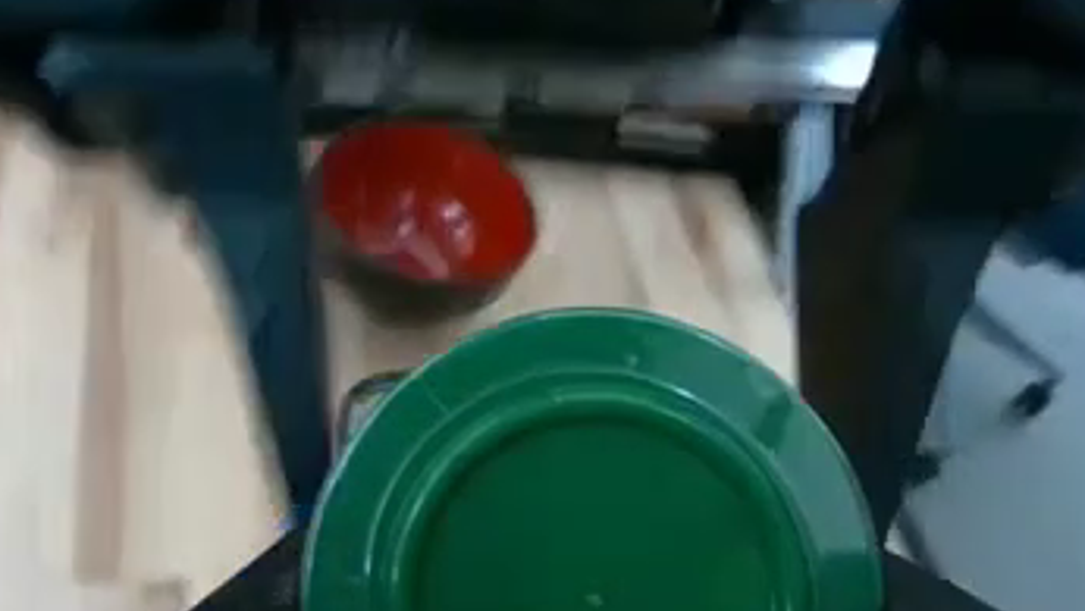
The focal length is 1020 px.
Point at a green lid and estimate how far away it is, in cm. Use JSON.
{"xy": [591, 587], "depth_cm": 7.6}
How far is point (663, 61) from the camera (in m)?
0.160
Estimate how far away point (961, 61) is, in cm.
15.1
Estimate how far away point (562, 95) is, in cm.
16.1
